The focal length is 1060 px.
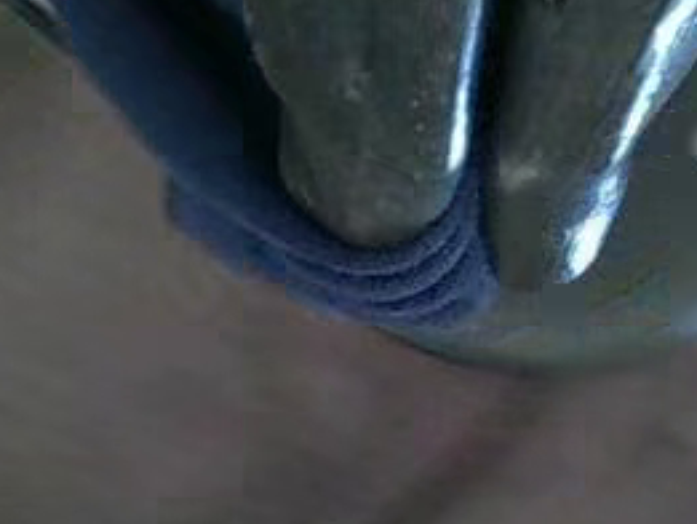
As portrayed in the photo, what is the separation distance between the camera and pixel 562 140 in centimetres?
6.8

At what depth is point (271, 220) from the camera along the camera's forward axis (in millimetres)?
83

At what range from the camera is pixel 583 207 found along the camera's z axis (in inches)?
2.96

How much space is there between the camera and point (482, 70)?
0.215ft

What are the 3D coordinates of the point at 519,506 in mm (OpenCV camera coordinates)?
(149, 214, 910)

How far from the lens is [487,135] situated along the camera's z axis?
0.071 metres

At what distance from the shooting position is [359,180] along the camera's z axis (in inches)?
2.91

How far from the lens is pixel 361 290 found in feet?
0.274

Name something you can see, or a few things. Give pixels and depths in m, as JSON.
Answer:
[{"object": "navy fabric", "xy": [337, 257], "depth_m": 0.082}]

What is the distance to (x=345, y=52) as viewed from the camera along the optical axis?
0.062m
